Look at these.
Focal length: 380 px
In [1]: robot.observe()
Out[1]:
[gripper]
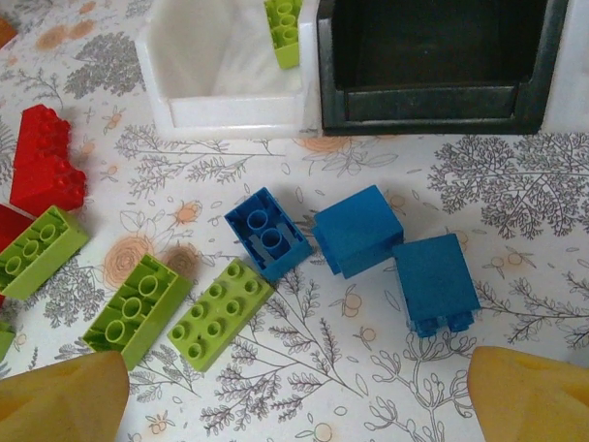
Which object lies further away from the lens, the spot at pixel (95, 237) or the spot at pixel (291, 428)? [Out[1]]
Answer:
the spot at pixel (95, 237)
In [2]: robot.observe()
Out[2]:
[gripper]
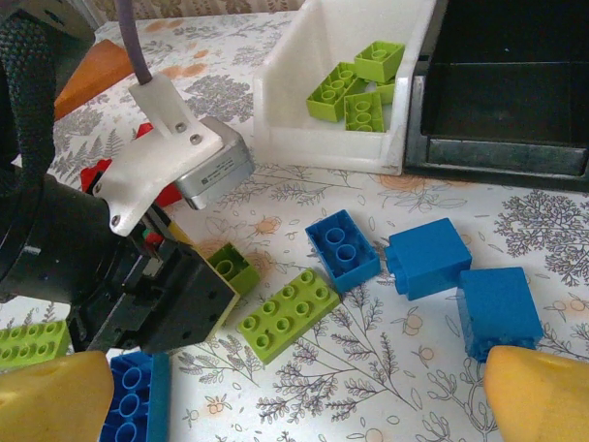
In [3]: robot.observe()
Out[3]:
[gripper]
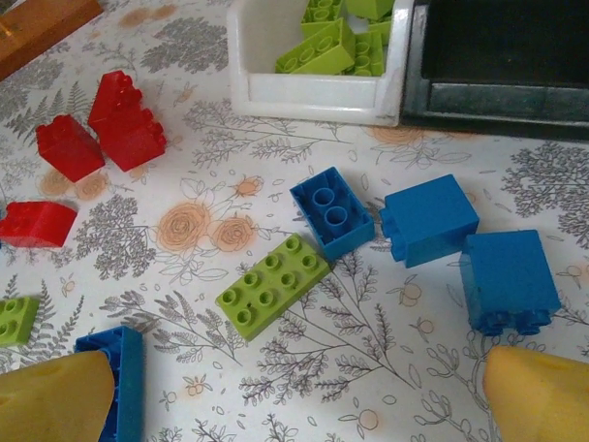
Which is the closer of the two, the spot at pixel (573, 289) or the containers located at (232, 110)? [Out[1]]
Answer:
the spot at pixel (573, 289)
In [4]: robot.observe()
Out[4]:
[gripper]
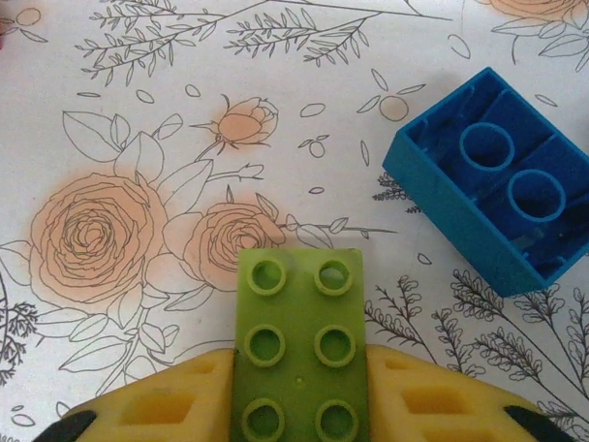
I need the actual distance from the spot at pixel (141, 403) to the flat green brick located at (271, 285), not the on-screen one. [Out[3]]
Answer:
9.8 centimeters
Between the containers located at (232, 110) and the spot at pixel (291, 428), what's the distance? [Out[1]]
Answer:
19.3 centimeters
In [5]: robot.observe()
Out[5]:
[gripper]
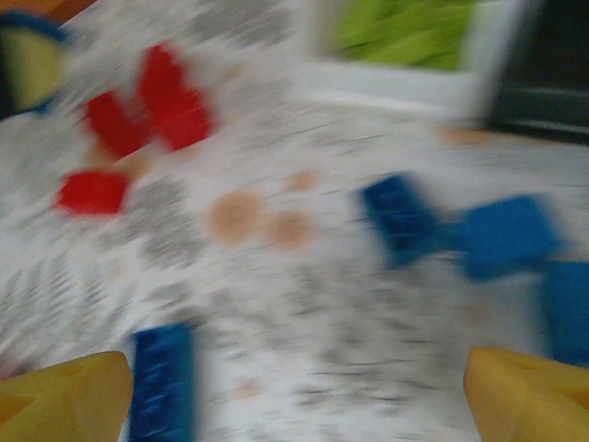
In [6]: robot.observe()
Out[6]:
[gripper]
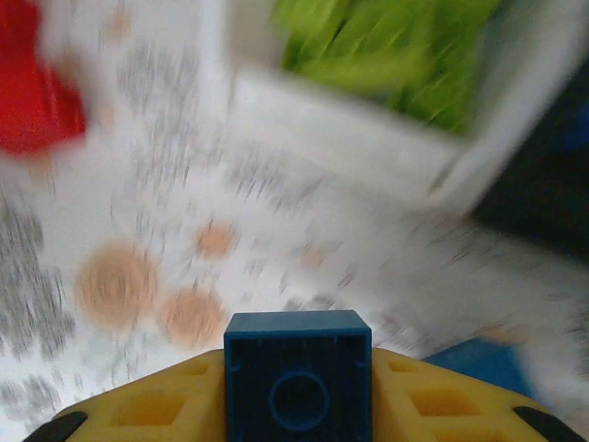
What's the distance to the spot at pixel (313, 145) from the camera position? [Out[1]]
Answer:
27.1 centimeters
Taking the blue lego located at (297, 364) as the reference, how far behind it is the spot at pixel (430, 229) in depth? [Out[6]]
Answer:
9.6 centimeters
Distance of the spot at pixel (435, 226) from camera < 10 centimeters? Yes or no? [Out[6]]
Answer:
no
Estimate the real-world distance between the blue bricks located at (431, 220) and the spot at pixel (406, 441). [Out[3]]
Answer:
10.6 centimeters
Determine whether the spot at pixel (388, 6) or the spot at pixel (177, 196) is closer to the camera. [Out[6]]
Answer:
the spot at pixel (388, 6)
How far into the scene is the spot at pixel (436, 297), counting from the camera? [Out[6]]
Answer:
17.3 centimeters
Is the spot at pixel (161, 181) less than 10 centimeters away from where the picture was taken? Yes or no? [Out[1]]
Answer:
no
